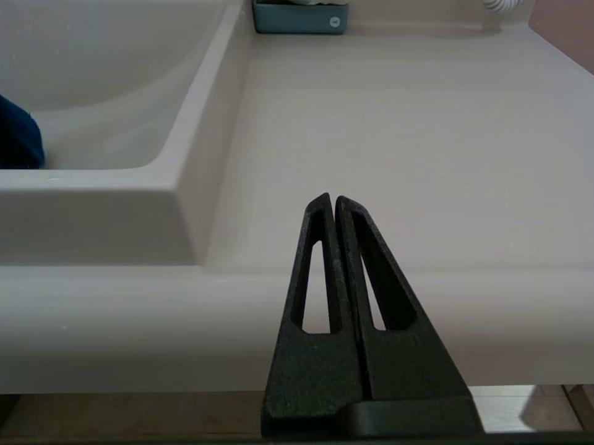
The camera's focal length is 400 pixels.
Prompt: Checking: how far is the basin located at (114, 93) from my camera right now, in inches? Answer in JSON.
Response: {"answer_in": 17.6}

Prompt: camera to the counter located at (436, 123) distance pls
Give it in inches. Answer in JSON.
Response: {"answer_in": 13.0}

Prompt: Please tell me the depth of the spot at pixel (176, 309) as seen from the camera. Give it in inches. Answer in JSON.
Response: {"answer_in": 7.6}

Prompt: please estimate depth for the spot at pixel (341, 52)
Give it in inches. Answer in JSON.
Response: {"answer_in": 17.6}

Prompt: Out of the spot at pixel (241, 314) and the spot at pixel (208, 143), which is closer in? Answer in JSON.
Response: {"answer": "spot at pixel (241, 314)"}

Prompt: depth from camera for the spot at pixel (8, 338)
Give it in inches. Answer in JSON.
Response: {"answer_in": 7.6}

Prompt: farther from camera: the spot at pixel (561, 21) or the spot at pixel (193, 373)? Answer in JSON.
Response: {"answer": "spot at pixel (561, 21)"}

